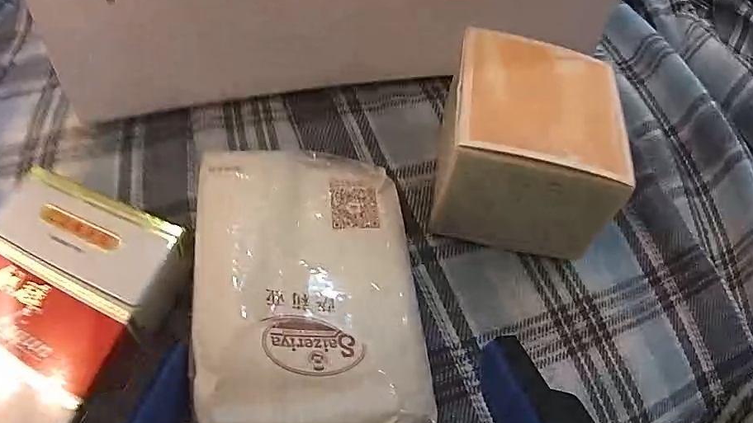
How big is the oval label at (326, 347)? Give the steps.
Real size: about 2.3 cm
Endpoints: (262, 341), (364, 352)
Size in pixels = sqrt((364 - 262)^2 + (352 - 341)^2) = 103 px
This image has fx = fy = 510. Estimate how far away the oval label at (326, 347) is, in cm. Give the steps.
Depth = focal length * real size / size in pixels = 510 * 2.3 / 103 = 11.4 cm
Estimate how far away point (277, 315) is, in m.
0.111
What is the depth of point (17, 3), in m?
0.209
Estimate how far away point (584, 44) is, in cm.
18.0
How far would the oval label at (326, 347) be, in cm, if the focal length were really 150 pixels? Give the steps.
Depth = focal length * real size / size in pixels = 150 * 2.3 / 103 = 3.3 cm
